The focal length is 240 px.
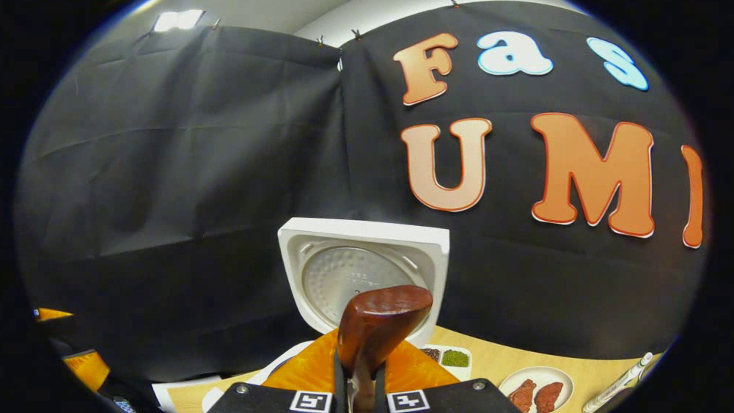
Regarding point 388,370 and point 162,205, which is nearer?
point 388,370

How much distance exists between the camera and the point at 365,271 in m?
0.28

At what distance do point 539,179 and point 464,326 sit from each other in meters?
0.56

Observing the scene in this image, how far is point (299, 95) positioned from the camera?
36.73 inches

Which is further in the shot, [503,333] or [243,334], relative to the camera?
[243,334]

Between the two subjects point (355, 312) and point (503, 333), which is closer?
point (355, 312)

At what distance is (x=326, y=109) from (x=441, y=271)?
1.02 metres

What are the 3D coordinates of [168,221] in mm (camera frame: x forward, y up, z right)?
(576, -38, -658)

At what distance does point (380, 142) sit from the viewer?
86.1cm

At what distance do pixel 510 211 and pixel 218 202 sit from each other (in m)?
0.91

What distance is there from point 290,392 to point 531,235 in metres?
0.64

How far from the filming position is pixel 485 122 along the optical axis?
1.824ft

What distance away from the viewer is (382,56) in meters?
0.79

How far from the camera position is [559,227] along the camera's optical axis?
441mm

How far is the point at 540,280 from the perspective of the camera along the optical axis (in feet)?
1.56

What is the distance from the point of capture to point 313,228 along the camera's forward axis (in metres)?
0.29

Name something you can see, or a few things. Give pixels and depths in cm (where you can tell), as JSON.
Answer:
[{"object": "white pen", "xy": [625, 378]}, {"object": "spoon", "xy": [378, 326], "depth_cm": 7.1}, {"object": "cooker lid", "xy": [362, 274], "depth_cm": 28.9}]

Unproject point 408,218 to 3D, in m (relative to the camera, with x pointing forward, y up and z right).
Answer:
(0.792, -0.047, 0.143)
